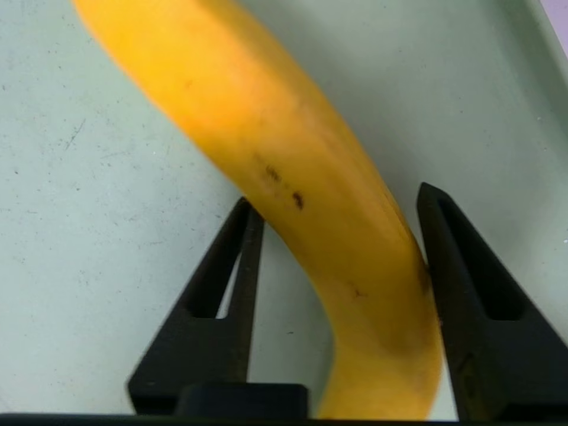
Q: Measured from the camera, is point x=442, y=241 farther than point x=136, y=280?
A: no
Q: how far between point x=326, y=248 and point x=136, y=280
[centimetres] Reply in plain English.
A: Roughly 8.5 cm in a straight line.
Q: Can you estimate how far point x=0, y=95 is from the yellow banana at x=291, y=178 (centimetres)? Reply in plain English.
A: Estimated: 11.3 cm.
